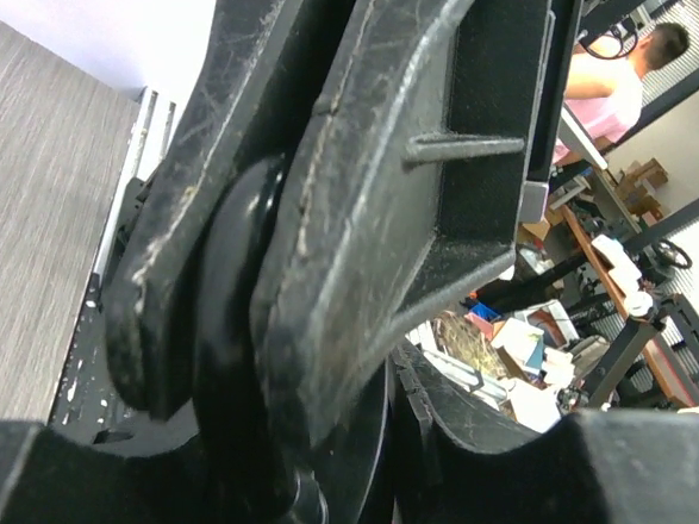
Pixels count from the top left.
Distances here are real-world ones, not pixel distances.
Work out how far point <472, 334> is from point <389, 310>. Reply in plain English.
It comes to 1382 millimeters.
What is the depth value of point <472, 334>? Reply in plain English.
Point <472, 334> sits about 1400 millimeters away.
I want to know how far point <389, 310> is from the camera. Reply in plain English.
Point <389, 310> sits about 70 millimeters away.
